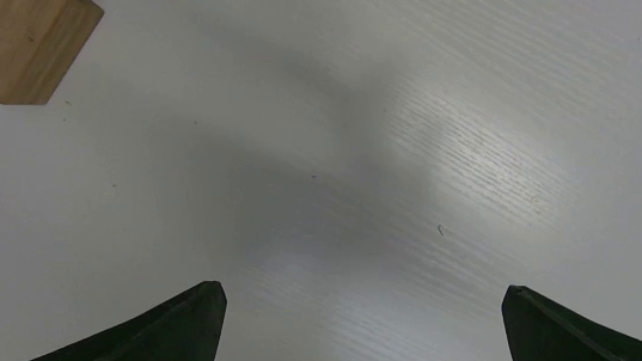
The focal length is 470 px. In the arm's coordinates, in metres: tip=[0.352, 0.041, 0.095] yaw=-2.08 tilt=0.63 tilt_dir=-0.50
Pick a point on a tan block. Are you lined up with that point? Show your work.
Tan block: at (31, 26)
Spot straight below the gripper: (363, 224)
Gap right in the picture ≈ -0.145 m
Gap up in the picture ≈ 0.098 m
Picture right, in the arm's axes = (cos(yaw), sin(yaw)) = (cos(-2.08), sin(-2.08)) = (-0.487, -0.873)
Picture up, in the arm's axes = (-sin(yaw), cos(yaw)) = (0.873, -0.487)
Move = gap right · picture right + gap up · picture up = -0.145 · (-0.487, -0.873) + 0.098 · (0.873, -0.487) = (0.156, 0.079) m
Target = tip + move = (0.352, 0.041) + (0.156, 0.079) = (0.508, 0.120) m
Distance to move = √(0.156² + 0.079²) = 0.175 m
Lined up (within 0.02 m)? 0.175 ≥ 0.02, so no
